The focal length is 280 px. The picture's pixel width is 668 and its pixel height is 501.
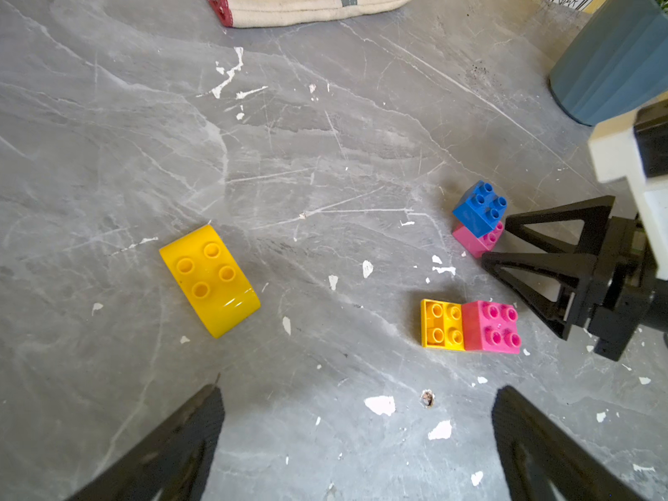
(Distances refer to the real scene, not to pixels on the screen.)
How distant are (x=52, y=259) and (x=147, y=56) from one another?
160mm

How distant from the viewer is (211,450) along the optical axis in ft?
0.339

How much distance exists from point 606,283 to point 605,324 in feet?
0.079

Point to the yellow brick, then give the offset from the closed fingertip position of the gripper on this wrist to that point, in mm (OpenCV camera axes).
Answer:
(209,279), offset (-80, -32, 75)

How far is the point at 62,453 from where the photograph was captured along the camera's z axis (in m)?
0.150

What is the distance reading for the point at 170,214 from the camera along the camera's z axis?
19.7 centimetres

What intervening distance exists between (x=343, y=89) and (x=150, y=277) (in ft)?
0.742

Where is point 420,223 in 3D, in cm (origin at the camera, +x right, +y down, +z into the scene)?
(7.9, -2.4, 24.8)

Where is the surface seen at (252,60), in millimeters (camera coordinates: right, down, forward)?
(-73, -162, 255)

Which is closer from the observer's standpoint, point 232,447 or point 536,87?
point 232,447

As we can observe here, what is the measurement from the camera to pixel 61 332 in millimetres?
164

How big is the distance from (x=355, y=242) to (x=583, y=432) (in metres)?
0.243

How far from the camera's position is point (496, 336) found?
18.4cm

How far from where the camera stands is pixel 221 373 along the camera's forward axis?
0.176 metres

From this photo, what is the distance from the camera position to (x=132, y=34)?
0.760 feet

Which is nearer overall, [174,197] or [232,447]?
[232,447]

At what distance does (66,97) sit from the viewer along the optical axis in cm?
20.3

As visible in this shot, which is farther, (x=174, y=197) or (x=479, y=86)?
(x=479, y=86)
